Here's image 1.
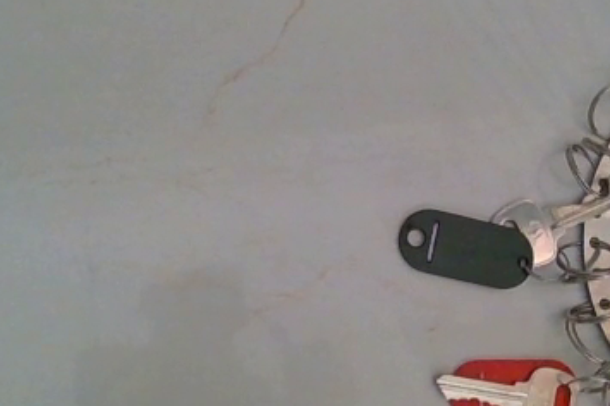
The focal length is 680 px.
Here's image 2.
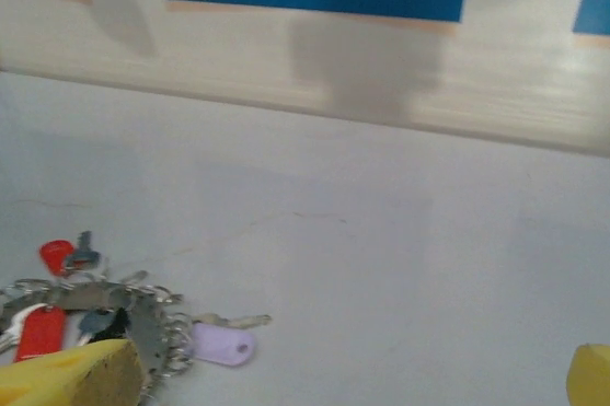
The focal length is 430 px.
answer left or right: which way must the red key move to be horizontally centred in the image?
Right
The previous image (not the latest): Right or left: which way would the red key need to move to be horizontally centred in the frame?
Left
